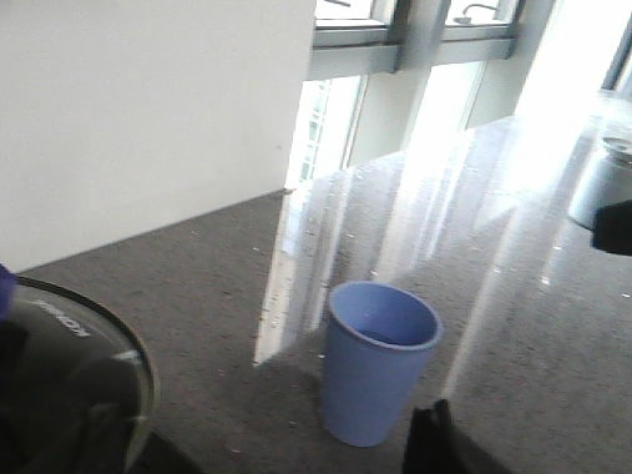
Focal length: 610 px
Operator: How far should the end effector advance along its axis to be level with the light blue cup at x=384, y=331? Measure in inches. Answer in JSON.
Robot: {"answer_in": 13.4}
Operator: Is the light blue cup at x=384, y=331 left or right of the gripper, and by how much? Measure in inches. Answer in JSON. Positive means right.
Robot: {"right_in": 3.8}
